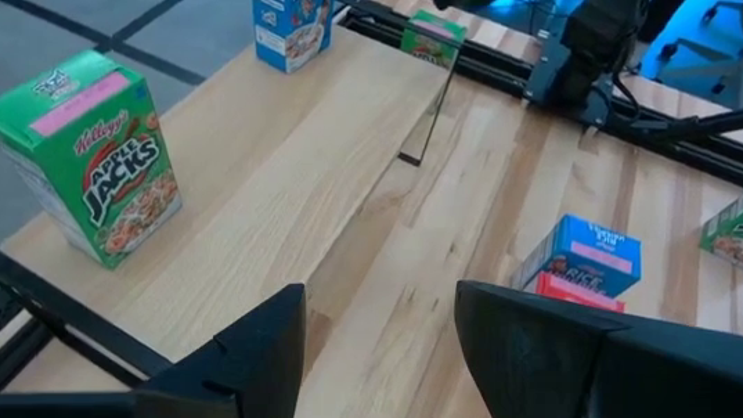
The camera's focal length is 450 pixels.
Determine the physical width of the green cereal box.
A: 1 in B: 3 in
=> B: 3 in
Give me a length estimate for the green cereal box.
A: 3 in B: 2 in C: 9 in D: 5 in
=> D: 5 in
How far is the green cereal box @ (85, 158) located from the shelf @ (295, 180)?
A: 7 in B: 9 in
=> A: 7 in
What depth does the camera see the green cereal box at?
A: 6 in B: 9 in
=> B: 9 in
